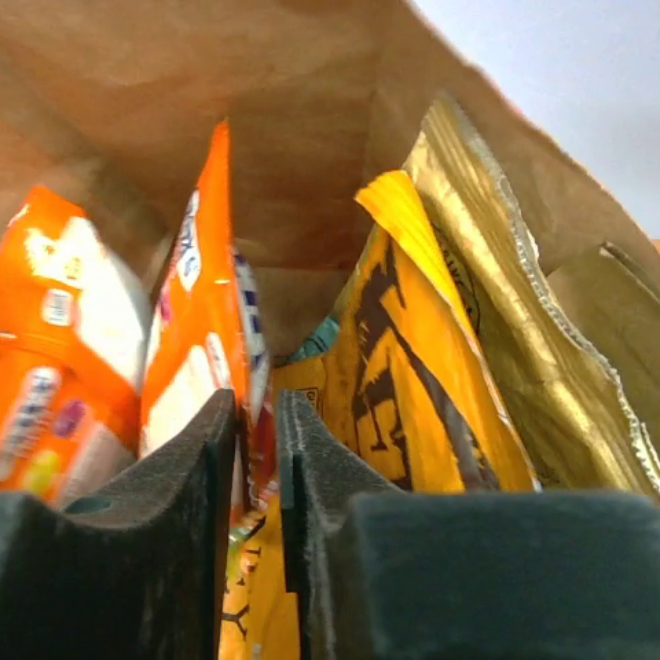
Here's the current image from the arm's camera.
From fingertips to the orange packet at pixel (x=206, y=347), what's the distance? around 0.9 in
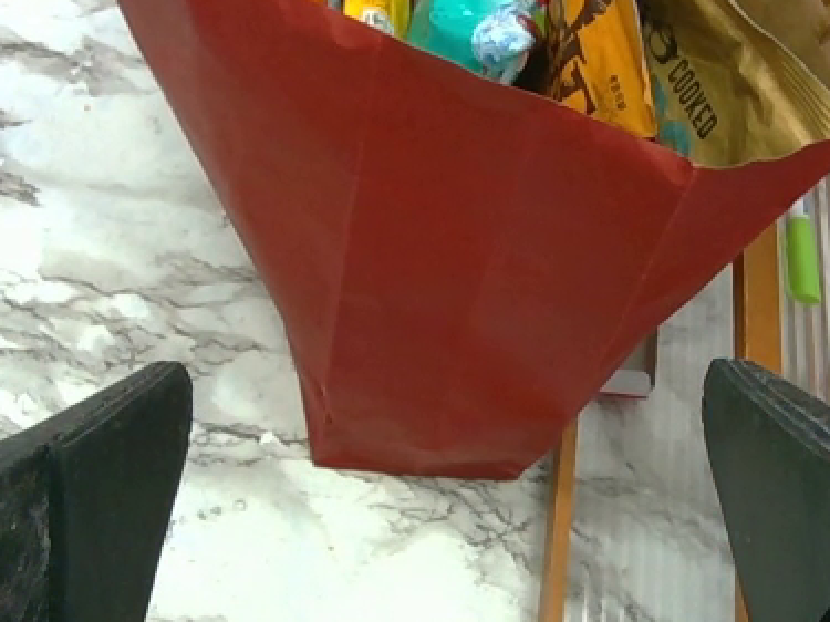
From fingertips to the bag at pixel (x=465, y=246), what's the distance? around 7.1 in
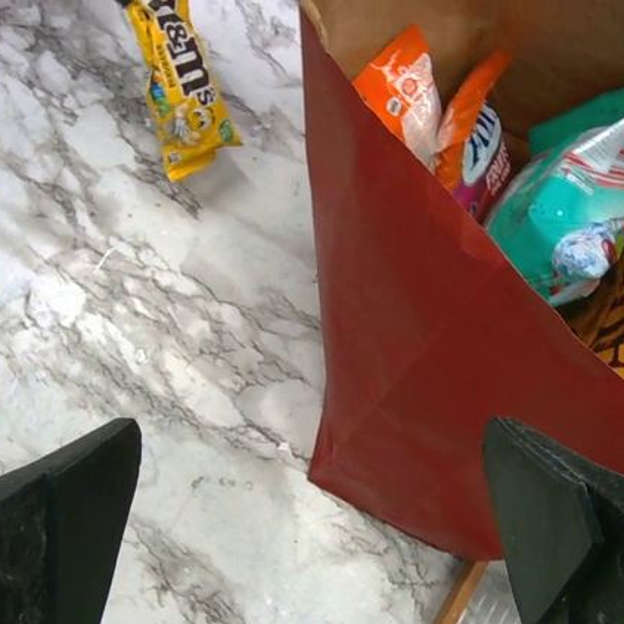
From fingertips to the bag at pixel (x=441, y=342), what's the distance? around 4.3 in
